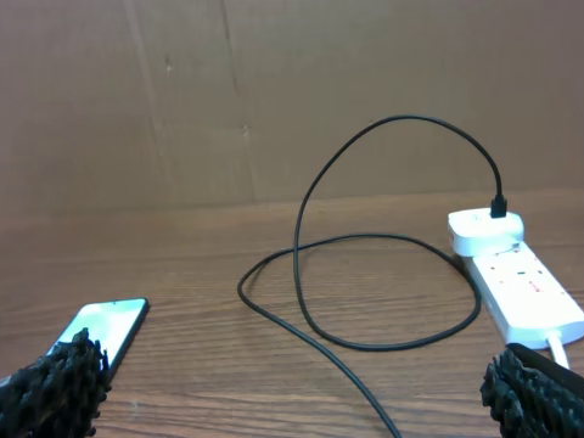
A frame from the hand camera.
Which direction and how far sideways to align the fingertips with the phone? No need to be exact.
left: 202 millimeters

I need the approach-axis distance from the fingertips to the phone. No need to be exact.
250 millimeters

